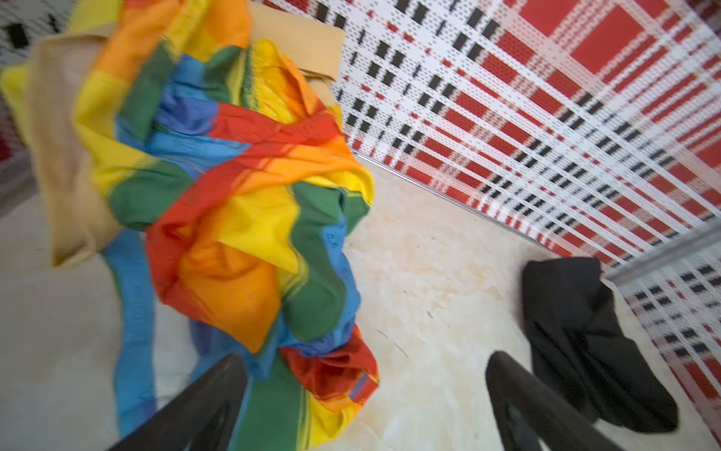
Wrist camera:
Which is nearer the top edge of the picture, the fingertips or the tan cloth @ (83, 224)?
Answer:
the tan cloth @ (83, 224)
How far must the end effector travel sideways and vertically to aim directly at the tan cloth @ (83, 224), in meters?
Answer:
0.154 to the left; 0.024 up
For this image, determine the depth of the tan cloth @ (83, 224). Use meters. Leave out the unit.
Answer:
0.140
